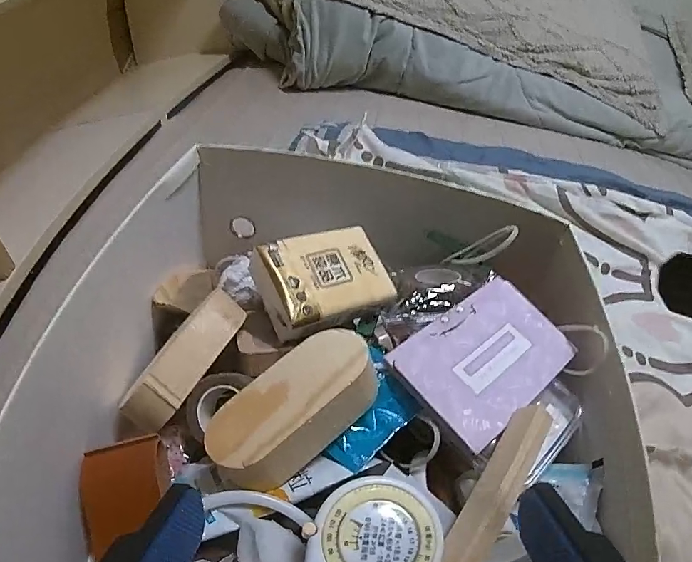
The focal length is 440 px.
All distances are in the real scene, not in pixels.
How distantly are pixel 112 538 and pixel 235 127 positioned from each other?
0.55 meters

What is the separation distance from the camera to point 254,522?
157 millimetres

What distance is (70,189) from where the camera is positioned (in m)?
0.44

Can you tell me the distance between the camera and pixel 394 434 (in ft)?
0.66

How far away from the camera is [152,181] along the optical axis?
1.600 feet

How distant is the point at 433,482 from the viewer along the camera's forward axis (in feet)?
0.63

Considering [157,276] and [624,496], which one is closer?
[624,496]

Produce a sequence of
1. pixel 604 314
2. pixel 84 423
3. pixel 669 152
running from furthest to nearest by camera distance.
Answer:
pixel 669 152 > pixel 604 314 > pixel 84 423

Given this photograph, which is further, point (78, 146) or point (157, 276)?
point (78, 146)

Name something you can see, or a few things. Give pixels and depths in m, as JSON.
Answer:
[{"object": "grey duvet", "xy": [457, 72], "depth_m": 0.676}, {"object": "oval wooden case", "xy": [291, 411], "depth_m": 0.175}, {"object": "round white tape measure", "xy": [383, 543], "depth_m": 0.140}, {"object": "purple card", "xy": [479, 361], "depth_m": 0.212}, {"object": "yellow tissue pack", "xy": [323, 279], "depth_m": 0.242}, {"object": "cream box", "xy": [362, 190], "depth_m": 0.289}]

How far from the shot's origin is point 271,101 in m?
0.67

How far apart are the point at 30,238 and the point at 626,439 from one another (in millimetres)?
519

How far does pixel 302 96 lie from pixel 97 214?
38.9 cm

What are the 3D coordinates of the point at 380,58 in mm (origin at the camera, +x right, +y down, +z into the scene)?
(53, -380, 670)

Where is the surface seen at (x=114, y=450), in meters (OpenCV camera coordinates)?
(-0.113, 0.076, 0.179)

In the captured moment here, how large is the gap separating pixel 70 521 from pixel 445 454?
0.614ft

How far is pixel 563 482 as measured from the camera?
0.604ft

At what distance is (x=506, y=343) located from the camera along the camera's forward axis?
0.22m
